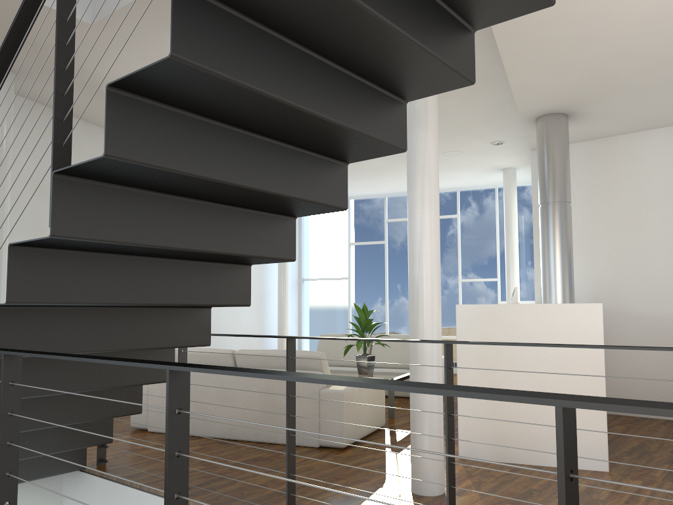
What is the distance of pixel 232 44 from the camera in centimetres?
133

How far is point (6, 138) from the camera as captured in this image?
3.82m

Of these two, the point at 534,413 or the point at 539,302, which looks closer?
the point at 534,413

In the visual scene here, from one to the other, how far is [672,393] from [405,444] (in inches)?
86.6

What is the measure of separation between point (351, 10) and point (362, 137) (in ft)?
1.52

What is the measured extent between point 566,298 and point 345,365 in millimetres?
2790

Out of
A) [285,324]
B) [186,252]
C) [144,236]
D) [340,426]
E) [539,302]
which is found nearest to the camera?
[144,236]

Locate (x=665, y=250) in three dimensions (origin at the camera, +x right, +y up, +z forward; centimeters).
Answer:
(248, 13, 439)

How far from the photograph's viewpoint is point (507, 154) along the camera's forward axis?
5969 millimetres

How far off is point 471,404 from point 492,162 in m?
3.71

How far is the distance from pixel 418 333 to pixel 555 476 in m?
1.03

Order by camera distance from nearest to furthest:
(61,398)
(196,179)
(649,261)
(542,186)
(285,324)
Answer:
(196,179), (61,398), (542,186), (649,261), (285,324)

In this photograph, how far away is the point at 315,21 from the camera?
4.55 feet

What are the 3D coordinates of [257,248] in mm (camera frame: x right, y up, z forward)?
(-277, 68, 2039)

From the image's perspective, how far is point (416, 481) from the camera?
8.46 feet

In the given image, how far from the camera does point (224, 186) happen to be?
1.65m

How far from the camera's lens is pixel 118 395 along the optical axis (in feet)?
8.72

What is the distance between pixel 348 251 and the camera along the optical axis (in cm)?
832

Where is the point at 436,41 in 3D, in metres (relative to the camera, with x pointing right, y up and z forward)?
(0.27, 0.62, 1.59)

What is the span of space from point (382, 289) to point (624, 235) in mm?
3910

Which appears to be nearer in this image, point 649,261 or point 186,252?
point 186,252

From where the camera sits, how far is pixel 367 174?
6.80m

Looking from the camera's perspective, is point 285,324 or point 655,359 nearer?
point 655,359
